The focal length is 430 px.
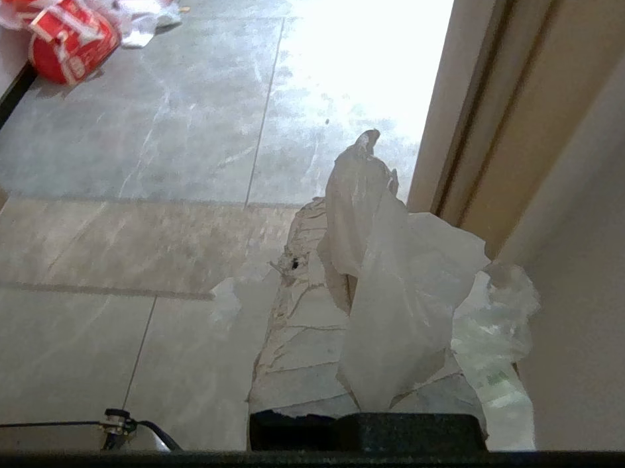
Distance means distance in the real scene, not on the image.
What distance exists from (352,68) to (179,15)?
66.9 cm

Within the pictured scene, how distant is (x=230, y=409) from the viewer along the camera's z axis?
75.4 cm

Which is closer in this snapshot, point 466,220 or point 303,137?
point 466,220

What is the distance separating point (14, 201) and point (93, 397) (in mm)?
579

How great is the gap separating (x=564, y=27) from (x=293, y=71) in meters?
1.035

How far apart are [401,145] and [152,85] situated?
2.512 ft

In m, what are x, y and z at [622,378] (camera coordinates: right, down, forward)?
(0.324, 0.152, 0.450)

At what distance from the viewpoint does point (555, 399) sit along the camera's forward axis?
1.941 feet

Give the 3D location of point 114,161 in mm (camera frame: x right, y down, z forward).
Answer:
(-520, -190, 1112)

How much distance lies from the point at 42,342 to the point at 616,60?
99.6cm

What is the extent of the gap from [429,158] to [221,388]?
1.790ft

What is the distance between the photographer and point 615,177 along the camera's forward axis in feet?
1.522

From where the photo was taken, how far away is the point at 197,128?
1.174 m

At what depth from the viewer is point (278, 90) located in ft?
4.104

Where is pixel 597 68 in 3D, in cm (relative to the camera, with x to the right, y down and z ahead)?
(25.3, -14.7, 38.4)

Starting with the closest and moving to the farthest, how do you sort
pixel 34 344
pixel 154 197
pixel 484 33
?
pixel 484 33 → pixel 34 344 → pixel 154 197

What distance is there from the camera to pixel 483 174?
510mm

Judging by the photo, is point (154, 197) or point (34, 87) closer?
point (154, 197)

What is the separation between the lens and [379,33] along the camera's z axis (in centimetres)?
139.9

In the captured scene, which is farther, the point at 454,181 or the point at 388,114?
the point at 388,114

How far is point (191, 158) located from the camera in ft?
3.635

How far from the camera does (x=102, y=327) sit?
0.851 m

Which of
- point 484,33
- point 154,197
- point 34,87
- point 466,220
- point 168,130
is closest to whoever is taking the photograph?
point 484,33
